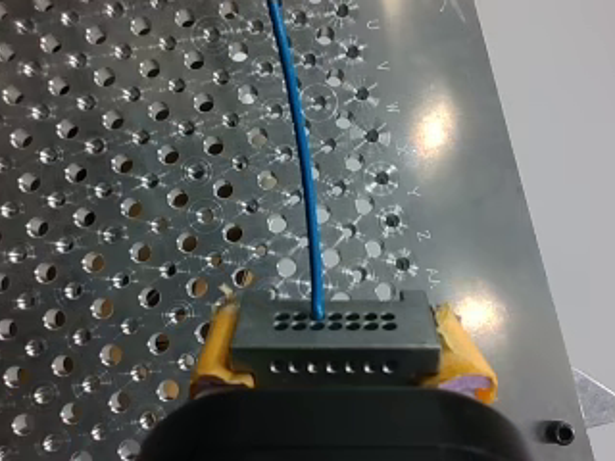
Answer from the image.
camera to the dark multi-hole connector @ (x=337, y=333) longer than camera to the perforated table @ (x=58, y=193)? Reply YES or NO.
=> NO
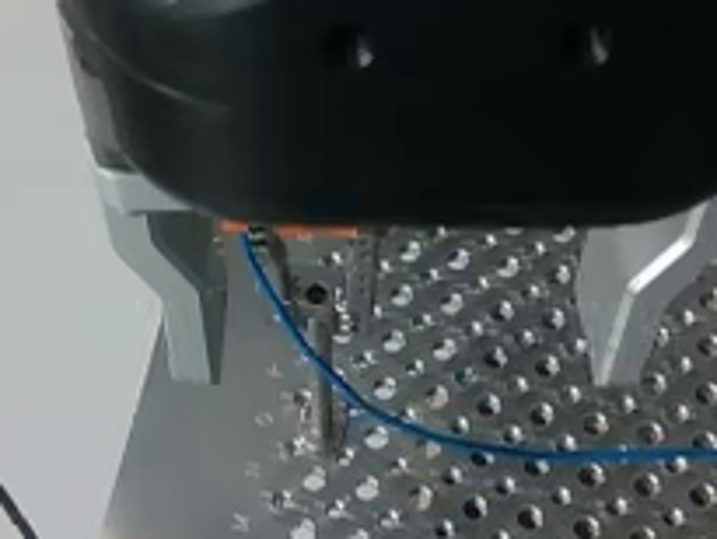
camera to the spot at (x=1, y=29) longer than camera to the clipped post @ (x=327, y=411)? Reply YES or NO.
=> YES
